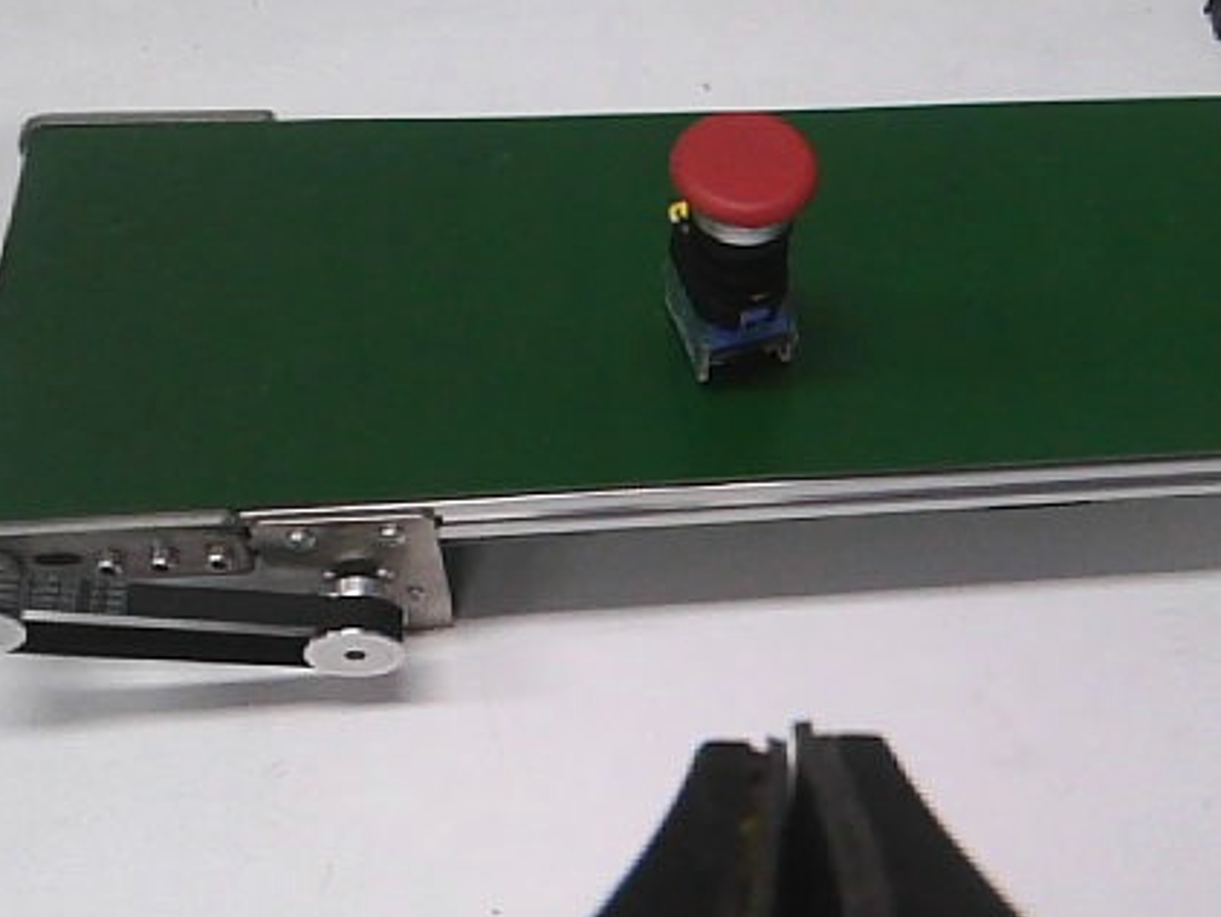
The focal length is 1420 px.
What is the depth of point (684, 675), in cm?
44.3
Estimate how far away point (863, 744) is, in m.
0.117
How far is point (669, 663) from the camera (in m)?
0.445
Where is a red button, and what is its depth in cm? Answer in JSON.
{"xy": [745, 166], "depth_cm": 36.1}
